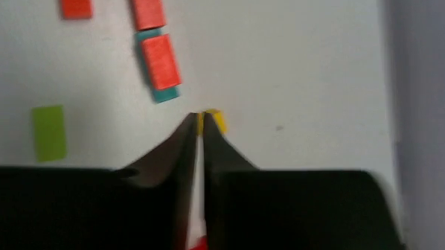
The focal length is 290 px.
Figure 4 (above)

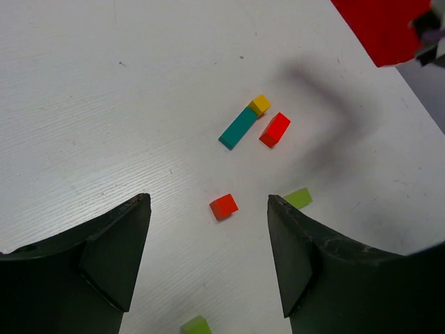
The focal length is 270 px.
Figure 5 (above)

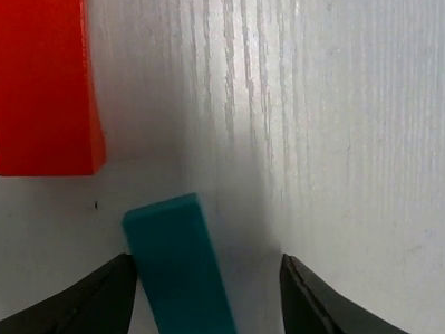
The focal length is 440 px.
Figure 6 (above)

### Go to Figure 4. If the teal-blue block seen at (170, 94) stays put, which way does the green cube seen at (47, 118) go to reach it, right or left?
right

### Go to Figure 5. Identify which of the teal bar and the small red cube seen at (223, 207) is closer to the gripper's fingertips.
the small red cube

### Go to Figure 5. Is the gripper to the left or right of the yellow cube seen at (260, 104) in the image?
left

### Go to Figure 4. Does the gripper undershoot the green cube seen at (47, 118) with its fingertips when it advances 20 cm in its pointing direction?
no

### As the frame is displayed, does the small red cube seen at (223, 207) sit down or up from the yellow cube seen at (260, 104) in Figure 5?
down

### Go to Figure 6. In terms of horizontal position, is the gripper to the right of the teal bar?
yes

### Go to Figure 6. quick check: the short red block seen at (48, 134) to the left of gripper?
yes

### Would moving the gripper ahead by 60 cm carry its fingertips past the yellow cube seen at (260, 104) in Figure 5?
yes

